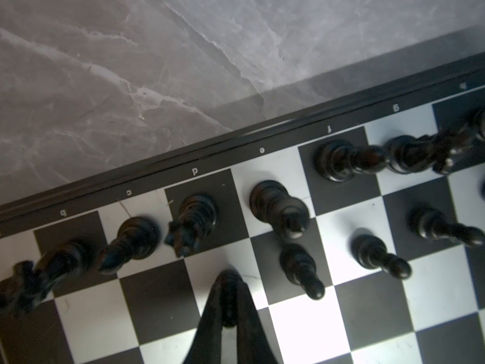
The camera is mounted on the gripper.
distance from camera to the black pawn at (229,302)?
8.6 centimetres
